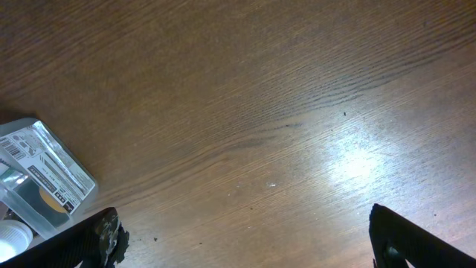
1. Given the gripper's current pointing direction, how far ahead of the fingertips is the label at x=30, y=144? No need to be exact. Spell it out.
thirteen centimetres
2. For alignment with the label, would you move the gripper left or right?
left
